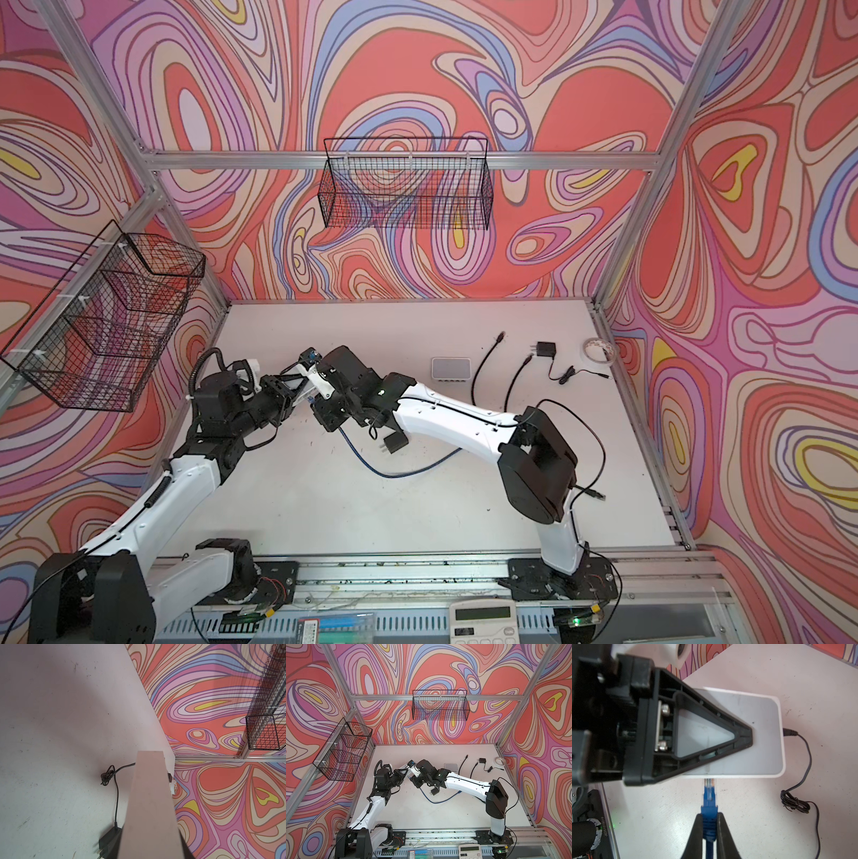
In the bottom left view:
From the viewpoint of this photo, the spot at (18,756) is 6.3 inches away.
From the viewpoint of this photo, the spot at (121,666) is 13.6 inches away.
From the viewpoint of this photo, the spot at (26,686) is 6.5 inches away.
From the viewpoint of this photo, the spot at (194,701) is 20.8 inches away.
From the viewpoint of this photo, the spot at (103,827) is 11.1 inches away.
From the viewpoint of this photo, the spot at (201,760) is 35.6 inches away.
